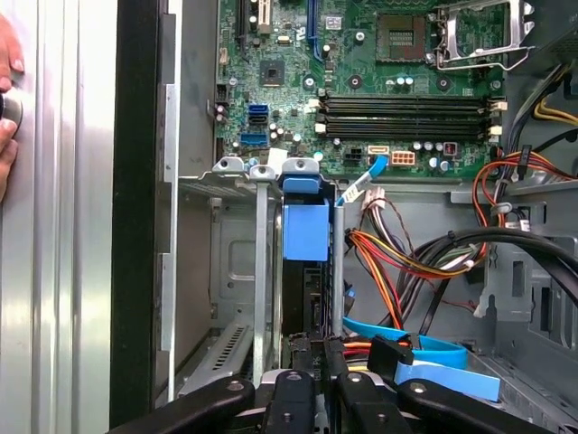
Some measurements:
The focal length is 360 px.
Could you tell me how far apart pixel (93, 33) and the disk at (305, 231) really are in cm? Digits only. 31.2
Could you estimate how far pixel (480, 178) is from the camera in cm? Digits only. 29.0
Give me the range from the camera to the disk at (305, 231). Answer in cm. Digits only. 16.8
Need depth of pixel (390, 198) from the camera. Answer in cm. Digits only. 31.3
is pixel (532, 373) nearer to camera compared to pixel (93, 33) Yes
closer one? pixel (92, 97) / pixel (411, 359) pixel (411, 359)
